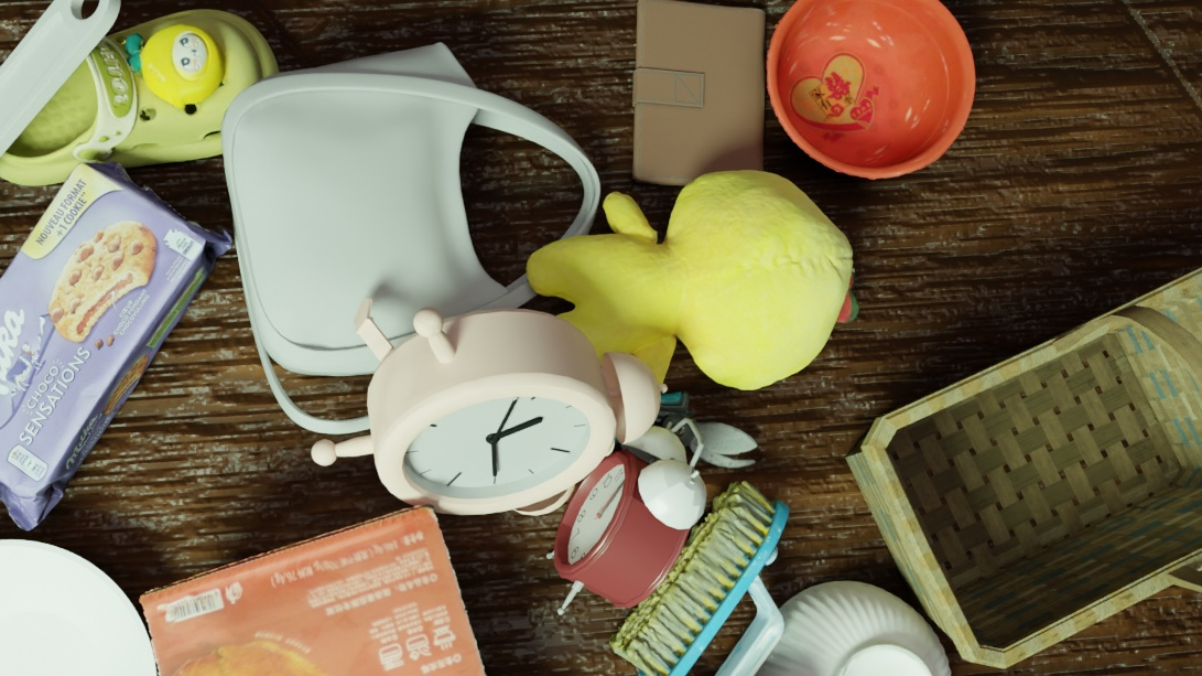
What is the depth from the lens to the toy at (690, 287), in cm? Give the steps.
Opposite edges: (527, 274), (853, 274)
Actual span parallel to the image plane ≈ 19.4 cm
Span in pixels = 853 − 527 = 326 px
Focal length ≈ 1010 px
Distance = focal length × actual span / span in pixels = 1010 × 19.4 / 326 = 60.1 cm
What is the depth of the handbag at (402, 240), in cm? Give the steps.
Opposite edges: (357, 58), (357, 433)
Actual span parallel to the image plane ≈ 22.7 cm
Span in pixels = 433 − 58 = 375 px
Distance = focal length × actual span / span in pixels = 1010 × 22.7 / 375 = 61.1 cm
